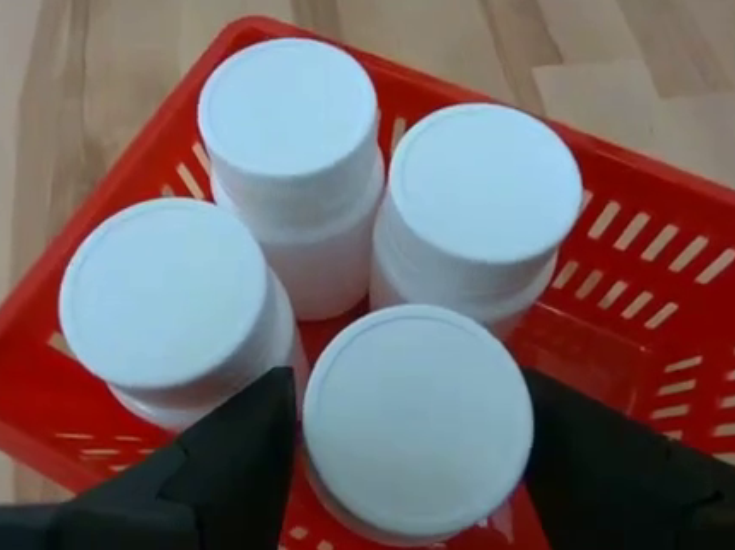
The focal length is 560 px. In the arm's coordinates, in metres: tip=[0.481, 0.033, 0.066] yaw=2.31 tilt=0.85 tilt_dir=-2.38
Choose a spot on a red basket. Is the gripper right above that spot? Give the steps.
Red basket: at (689, 323)
Going straight down, the gripper lands at: (406, 392)
Error right in the image ~ 0.077 m
Error up in the image ~ 0.028 m
Image right, in the arm's axes = (cos(yaw), sin(yaw)) = (cos(2.31), sin(2.31)) = (-0.674, 0.739)
Image up, in the arm's axes = (-sin(yaw), cos(yaw)) = (-0.739, -0.674)
Move = error right * image right + error up * image up = 0.077 * (-0.674, 0.739) + 0.028 * (-0.739, -0.674) = (-0.073, 0.038) m
New position = tip + move = (0.481, 0.033) + (-0.073, 0.038) = (0.408, 0.071) m
Length of the move = sqrt((-0.073)**2 + 0.038**2) = 0.082 m
Lined up (within 0.02 m)? 0.082 >= 0.02, so no
